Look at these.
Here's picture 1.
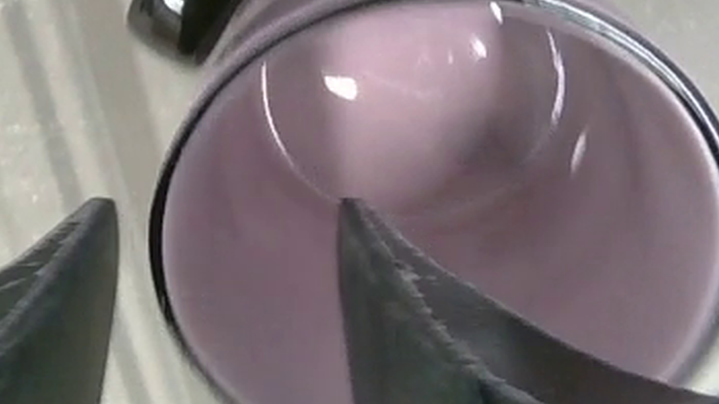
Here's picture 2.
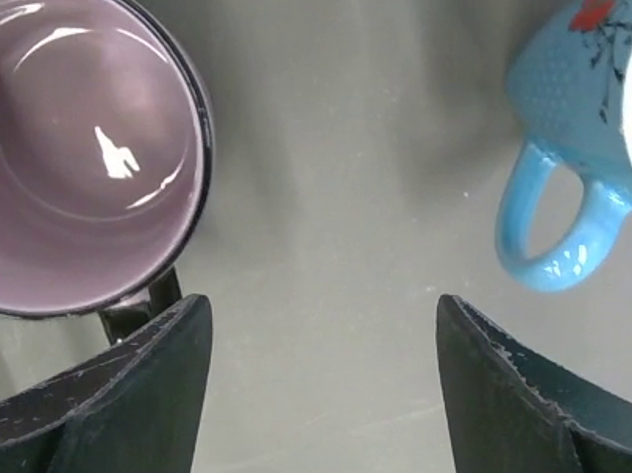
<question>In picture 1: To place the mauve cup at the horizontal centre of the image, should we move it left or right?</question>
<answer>left</answer>
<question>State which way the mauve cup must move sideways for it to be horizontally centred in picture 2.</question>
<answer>right</answer>
